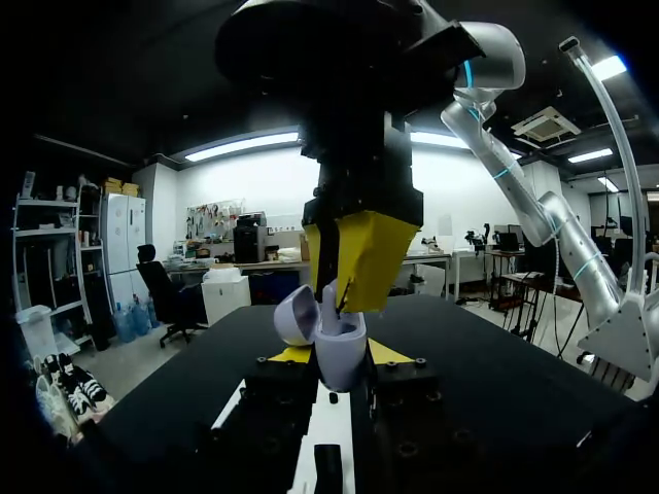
Q: Which is farther out, the spot at pixel (356, 433) or the spot at pixel (296, 272)?
A: the spot at pixel (296, 272)
Q: How far does the spot at pixel (306, 244) lie from the point of view of this shot?
A: 2.47 m
Q: Camera-to-spot at pixel (219, 110) range?
A: 2.31 m
Q: For this image, determine the depth of the spot at pixel (226, 367).
A: 0.30 m
Q: What is the true 3D distance from the spot at pixel (356, 433) to the spot at pixel (306, 244)?
A: 2.36 m
Q: Based on this photo, what's the distance between the spot at pixel (226, 367) and the spot at pixel (219, 110)?
A: 3.59 m
Q: At what distance from the camera does the spot at pixel (257, 298) appear?
A: 2.65 m
Q: The spot at pixel (256, 236) is how far from the camera?
A: 2.58 m
